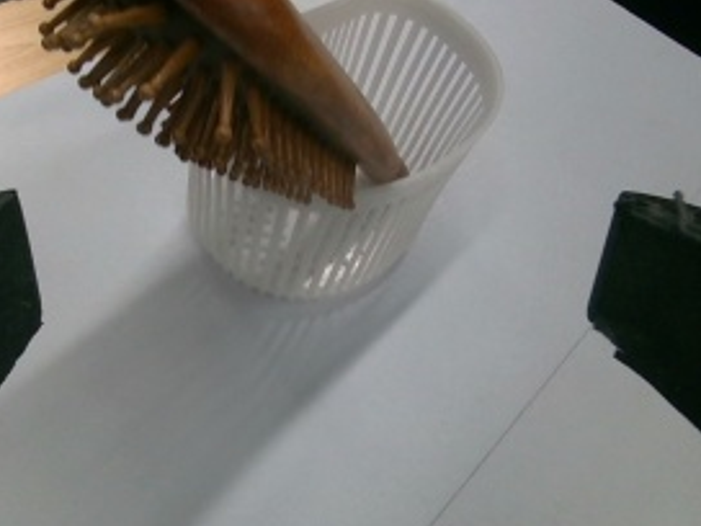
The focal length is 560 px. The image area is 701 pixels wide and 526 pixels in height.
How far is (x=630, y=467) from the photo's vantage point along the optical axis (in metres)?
0.270

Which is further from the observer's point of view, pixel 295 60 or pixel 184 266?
pixel 184 266

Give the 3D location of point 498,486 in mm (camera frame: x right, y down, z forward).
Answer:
(62, 95, 247)

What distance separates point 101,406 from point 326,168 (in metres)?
0.140

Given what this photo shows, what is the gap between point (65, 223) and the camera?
25.3 cm

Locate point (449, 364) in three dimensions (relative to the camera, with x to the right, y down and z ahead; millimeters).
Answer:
(46, 48, 272)

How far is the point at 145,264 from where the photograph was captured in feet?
0.833

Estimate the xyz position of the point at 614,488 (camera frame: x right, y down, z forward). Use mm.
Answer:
(115, 100, 262)

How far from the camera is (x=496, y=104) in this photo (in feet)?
0.748

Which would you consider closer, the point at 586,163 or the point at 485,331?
the point at 485,331

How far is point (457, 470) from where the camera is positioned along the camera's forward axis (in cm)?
24.5

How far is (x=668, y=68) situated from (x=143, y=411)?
0.467 metres

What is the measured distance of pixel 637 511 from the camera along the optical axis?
10.22 inches

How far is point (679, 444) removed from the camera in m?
0.284

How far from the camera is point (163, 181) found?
281 mm

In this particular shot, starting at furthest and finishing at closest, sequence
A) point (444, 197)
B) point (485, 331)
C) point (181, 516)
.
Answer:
point (444, 197) > point (485, 331) > point (181, 516)

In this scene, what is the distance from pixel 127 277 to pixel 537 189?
9.60 inches

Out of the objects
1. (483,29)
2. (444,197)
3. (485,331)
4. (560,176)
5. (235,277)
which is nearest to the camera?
(235,277)

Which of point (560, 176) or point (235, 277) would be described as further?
point (560, 176)

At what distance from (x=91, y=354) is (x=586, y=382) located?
23.2 cm

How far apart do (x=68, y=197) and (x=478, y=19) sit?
334 mm

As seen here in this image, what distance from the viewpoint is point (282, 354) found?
250 mm

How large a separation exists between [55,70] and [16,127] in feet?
0.216
